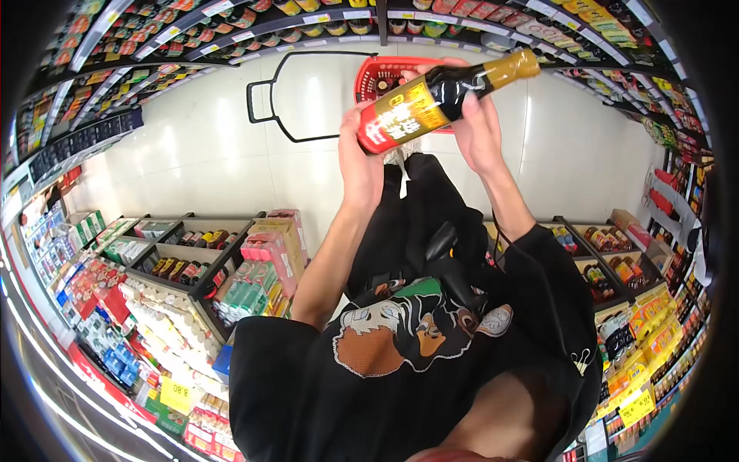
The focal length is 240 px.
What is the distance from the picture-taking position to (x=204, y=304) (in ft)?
2.890

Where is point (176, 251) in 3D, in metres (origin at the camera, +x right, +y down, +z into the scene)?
(-1.222, 0.178, 1.206)

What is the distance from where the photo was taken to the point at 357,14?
1.849 ft

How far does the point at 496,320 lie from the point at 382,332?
0.141 m

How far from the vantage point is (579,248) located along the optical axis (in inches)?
39.42

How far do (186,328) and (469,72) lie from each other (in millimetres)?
1230

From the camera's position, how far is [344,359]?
0.703ft

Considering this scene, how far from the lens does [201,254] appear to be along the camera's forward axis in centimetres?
121.1

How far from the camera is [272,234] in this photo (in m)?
1.196

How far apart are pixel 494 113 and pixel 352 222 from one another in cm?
24.1

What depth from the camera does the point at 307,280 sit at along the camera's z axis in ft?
1.227

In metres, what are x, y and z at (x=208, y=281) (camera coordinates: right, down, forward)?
(-0.727, 0.275, 0.936)

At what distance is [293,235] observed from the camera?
1.262 meters

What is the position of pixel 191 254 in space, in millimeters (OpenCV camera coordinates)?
(-1071, 189, 1202)

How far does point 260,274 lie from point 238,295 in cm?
15.4

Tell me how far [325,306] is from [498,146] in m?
0.362

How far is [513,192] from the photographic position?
27.5cm
